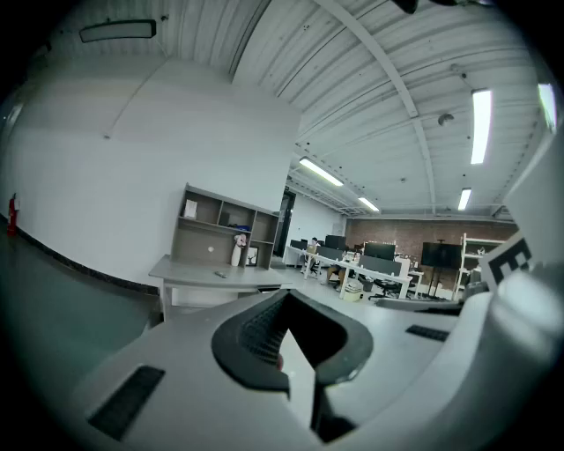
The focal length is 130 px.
How far away does point <318, 137> sit from the point where this was shot?
A: 1.8 metres
B: 2.7 metres
Answer: A
Is point <388, 235> farther from the camera than point <392, 265>?
A: No
B: Yes
Answer: B
What distance separates point <270, 103> from the camera?
A: 1.1 metres
B: 0.3 metres
C: 0.6 metres
D: 0.2 metres
Answer: A
Compute the depth of point <369, 257> in camera coordinates.
A: 2.1 metres
B: 4.2 metres
C: 1.0 metres
D: 0.5 metres
Answer: A
the depth at point <225, 190>?
A: 0.9 metres
B: 1.5 metres
C: 2.4 metres
Answer: A
i need the depth for point <174, 166>
A: 1.3 metres
B: 0.7 metres
C: 2.5 metres
Answer: B
How far is point <392, 265> from point <270, 103>?
A: 11.7 metres
B: 5.7 metres
C: 2.7 metres
D: 24.3 metres
Answer: C
